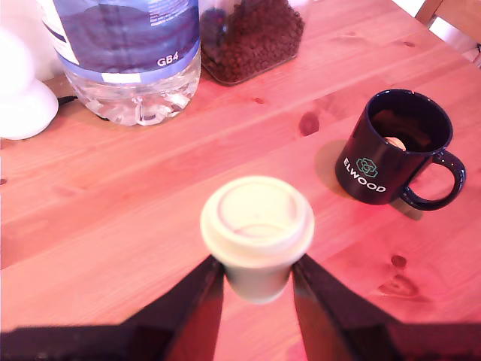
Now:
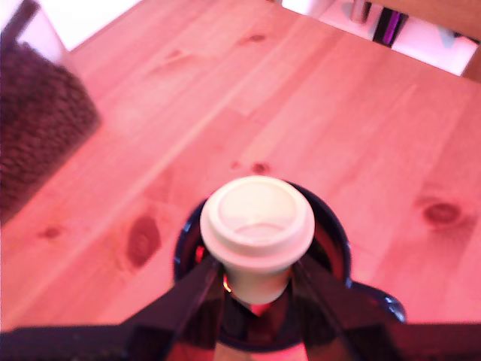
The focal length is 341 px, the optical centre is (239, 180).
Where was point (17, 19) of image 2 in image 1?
out of view
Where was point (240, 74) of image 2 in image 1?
[391, 60]
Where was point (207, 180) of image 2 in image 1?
[354, 109]
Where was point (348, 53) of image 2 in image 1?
[468, 75]
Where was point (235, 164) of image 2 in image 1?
hidden
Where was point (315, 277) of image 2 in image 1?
on the gripper
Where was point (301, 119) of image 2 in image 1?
hidden
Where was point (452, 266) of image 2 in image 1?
out of view
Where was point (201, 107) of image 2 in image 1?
[360, 69]
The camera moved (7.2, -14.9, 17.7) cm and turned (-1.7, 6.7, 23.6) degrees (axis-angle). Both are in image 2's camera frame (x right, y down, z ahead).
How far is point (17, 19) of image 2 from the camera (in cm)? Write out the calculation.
Same point in image 1: out of view, so can't triangulate
Depth ≈ 22.7 cm
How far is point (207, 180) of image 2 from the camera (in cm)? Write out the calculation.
Same point in image 1: (354, 109)
Lens distortion: small
Corrected for the turn = (354, 109) rotated by (1.7, -6.7, -23.6) degrees = (274, 69)
Parallax in y = 69 − 180 = -111 px
Pixels from centre = 69 − 180 = -111 px
Depth = (focal length × move down − pixels from centre × move ahead) ÷ parallax = (341 × (-14.9) − (-111) × 17.7) ÷ (-111) = (-5080.9 − (-1964.7)) ÷ (-111) = -3116.2 ÷ (-111) = 28.1 cm
